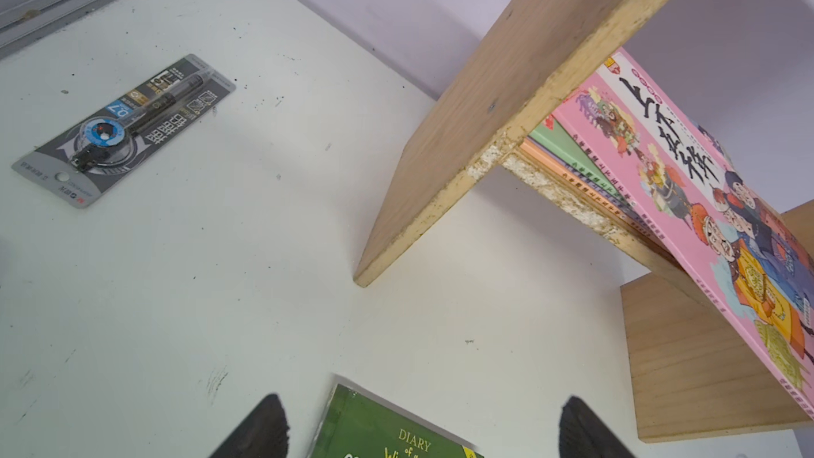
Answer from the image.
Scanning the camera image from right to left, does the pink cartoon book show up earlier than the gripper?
yes
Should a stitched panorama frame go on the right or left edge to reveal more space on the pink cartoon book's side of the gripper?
right
